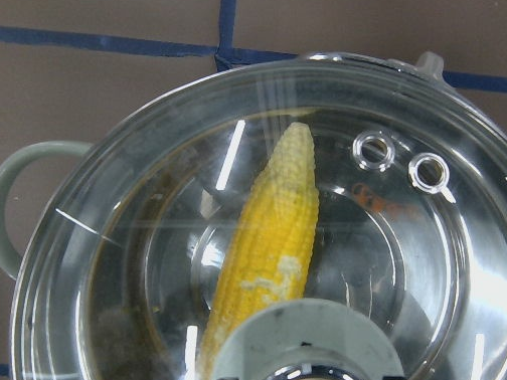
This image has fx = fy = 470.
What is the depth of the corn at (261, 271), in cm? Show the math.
True span: about 4.4 cm
Endpoints: (224, 259), (304, 286)
Span in the image = sqrt((304 - 224)^2 + (286 - 259)^2) = 84 px
Distance = focal length * true span / span in the image = 470 * 4.4 / 84 = 24.6 cm
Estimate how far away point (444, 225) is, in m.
0.250
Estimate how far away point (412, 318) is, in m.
0.282
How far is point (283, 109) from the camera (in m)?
0.201
